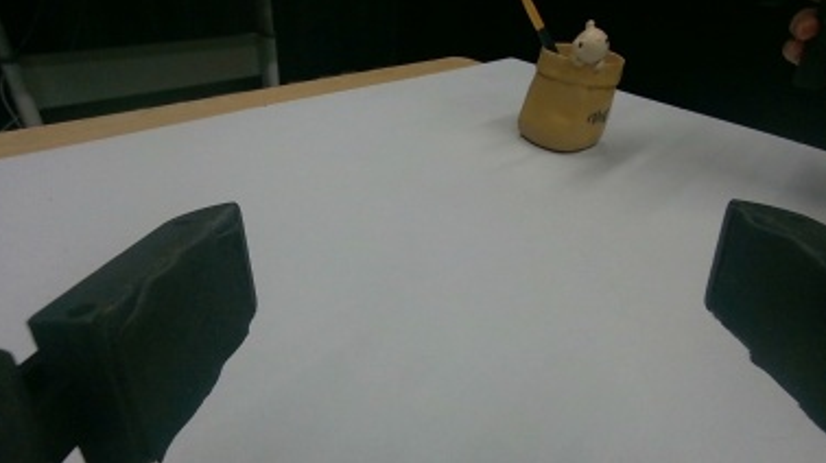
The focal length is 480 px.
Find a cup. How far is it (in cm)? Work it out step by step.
Position in the image: (569, 110)
Opposite edges: (531, 84), (610, 110)
Size in the image = √((610 − 531)² + (110 − 84)²) = 83 px
Physical size ≈ 7.3 cm
Distance from the camera = focal length × physical size ÷ size in the image = 480 × 7.3 ÷ 83 = 42.2 cm
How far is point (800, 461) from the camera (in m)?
0.191
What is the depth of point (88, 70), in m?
1.415
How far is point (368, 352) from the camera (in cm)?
21.1
